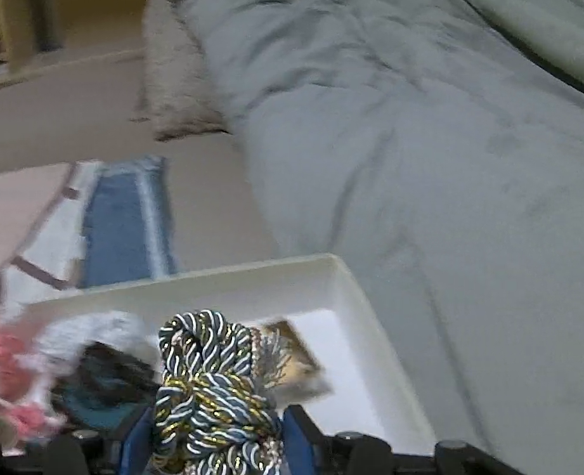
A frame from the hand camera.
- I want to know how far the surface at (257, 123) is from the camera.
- 51.6 cm
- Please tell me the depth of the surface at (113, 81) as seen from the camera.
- 89.8 cm
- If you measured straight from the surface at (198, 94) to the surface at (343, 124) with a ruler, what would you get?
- 33.7 cm
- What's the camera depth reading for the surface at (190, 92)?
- 69.5 cm
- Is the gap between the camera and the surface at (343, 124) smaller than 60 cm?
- yes
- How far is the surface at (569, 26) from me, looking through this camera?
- 43.7 cm
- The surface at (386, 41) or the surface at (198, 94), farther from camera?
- the surface at (198, 94)
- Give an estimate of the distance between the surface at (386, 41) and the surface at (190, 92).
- 31.8 cm
